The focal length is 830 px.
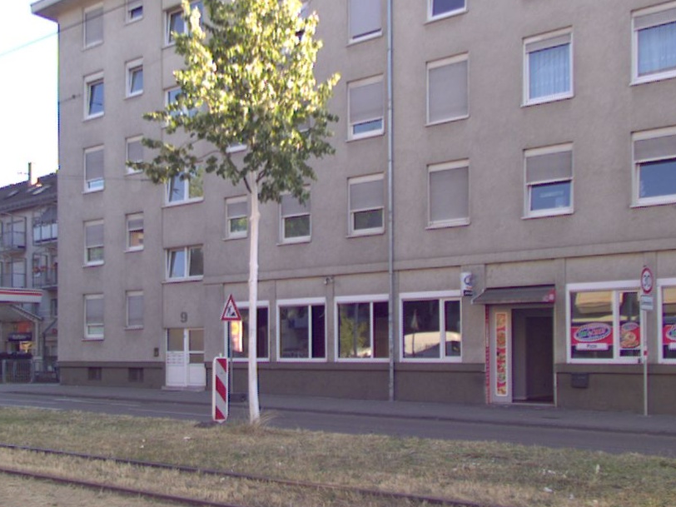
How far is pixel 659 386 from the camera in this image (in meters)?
19.3

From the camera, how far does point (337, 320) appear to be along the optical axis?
24.1m

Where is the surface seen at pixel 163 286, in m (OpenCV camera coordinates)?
(-6.02, 1.10, 28.10)

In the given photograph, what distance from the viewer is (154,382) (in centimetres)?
2801

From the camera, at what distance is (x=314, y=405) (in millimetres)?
21903

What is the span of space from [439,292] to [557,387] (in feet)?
18.0

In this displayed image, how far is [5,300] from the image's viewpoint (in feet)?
163

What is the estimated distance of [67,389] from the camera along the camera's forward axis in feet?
97.8

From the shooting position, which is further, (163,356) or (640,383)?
(163,356)

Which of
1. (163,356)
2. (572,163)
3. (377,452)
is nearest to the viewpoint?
(377,452)

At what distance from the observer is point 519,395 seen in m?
22.8

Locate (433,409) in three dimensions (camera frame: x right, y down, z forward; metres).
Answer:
(2.31, 3.75, 20.73)

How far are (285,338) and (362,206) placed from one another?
7.27 metres

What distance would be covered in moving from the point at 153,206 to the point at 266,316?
6.29 metres

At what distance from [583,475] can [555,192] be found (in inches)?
520

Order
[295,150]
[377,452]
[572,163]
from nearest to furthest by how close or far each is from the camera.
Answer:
[377,452] → [295,150] → [572,163]

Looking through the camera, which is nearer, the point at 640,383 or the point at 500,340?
the point at 640,383

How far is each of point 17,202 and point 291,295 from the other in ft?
141

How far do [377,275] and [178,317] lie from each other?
7.83 meters

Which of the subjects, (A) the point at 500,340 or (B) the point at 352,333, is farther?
(B) the point at 352,333

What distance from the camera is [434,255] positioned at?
2248 cm

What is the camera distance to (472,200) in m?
22.1

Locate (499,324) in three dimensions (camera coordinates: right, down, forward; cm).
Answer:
(402, 176, 2158)
